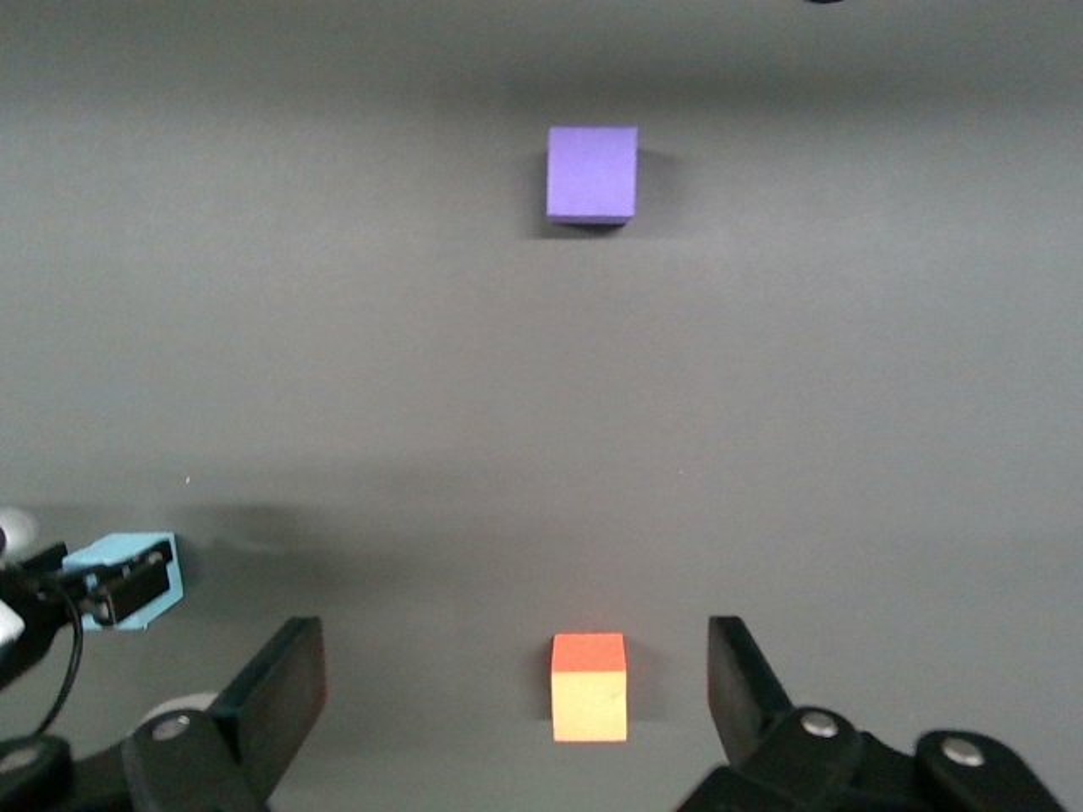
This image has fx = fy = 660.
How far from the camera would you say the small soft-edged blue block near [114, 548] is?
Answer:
54.3cm
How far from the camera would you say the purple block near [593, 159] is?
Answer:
45.7cm
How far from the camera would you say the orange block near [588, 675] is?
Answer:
52.8cm
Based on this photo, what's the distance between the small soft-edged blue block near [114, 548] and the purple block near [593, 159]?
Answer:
49.8cm
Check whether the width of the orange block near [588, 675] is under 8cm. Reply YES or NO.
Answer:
YES
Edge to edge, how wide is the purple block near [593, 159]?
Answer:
6.0cm
